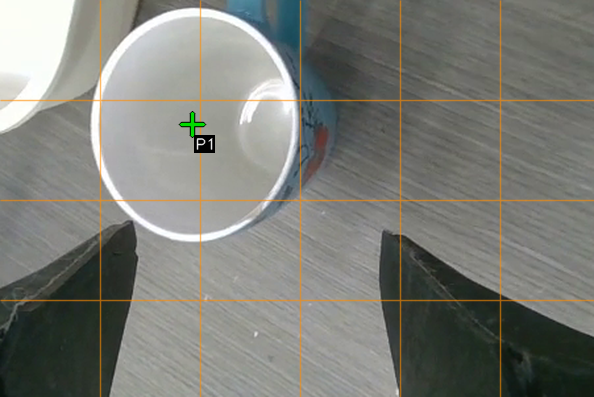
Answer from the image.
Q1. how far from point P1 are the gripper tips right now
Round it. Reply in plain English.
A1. 4 inches.

